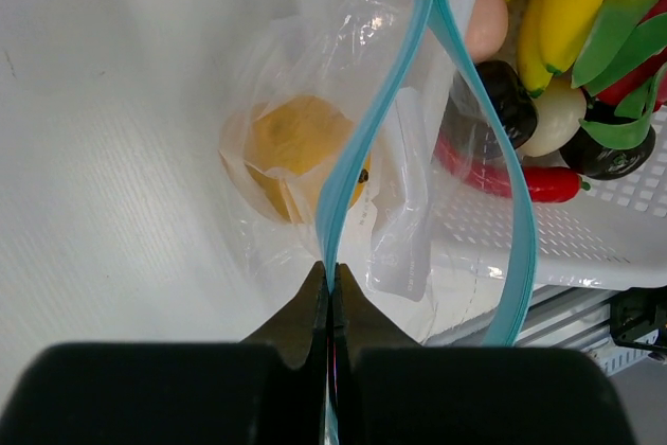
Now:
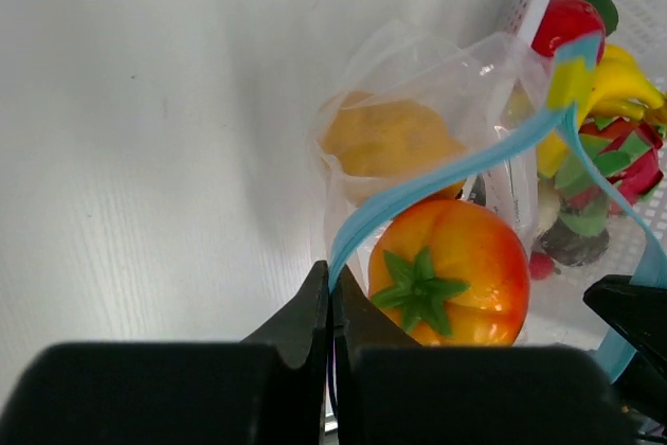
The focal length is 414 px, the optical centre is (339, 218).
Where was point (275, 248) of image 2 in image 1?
[214, 219]
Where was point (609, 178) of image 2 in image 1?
[657, 56]
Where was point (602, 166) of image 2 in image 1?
[647, 39]
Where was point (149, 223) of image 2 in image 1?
[42, 218]
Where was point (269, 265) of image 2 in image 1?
[211, 240]
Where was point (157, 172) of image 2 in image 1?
[28, 153]
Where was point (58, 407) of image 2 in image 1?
on the gripper
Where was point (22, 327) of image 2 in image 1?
out of view
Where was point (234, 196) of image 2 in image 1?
[142, 165]
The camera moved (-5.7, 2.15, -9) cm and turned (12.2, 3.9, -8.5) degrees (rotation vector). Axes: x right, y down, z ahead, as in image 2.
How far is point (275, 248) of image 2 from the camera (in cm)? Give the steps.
Same point in image 1: (214, 219)
Lens distortion: small
Corrected for the turn = (214, 219) rotated by (-12.2, -3.9, 8.5) degrees = (174, 288)
Parallax in x = 174 − 275 = -101 px
Pixels from centre = 174 − 339 = -165 px
Depth = (focal length × move right − pixels from centre × move ahead) ÷ parallax = (414 × (-5.7) − (-165) × (-9)) ÷ (-101) = (-2359.8 − 1485) ÷ (-101) = -3844.8 ÷ (-101) = 38.1 cm
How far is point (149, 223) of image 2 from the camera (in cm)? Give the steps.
Same point in image 1: (42, 218)
Lens distortion: small
Corrected for the turn = (42, 218) rotated by (-12.2, -3.9, 8.5) degrees = (-10, 260)
Parallax in x = -10 − 149 = -159 px
Pixels from centre = -10 − 339 = -349 px
Depth = (focal length × move right − pixels from centre × move ahead) ÷ parallax = (414 × (-5.7) − (-349) × (-9)) ÷ (-159) = (-2359.8 − 3141) ÷ (-159) = -5500.8 ÷ (-159) = 34.6 cm
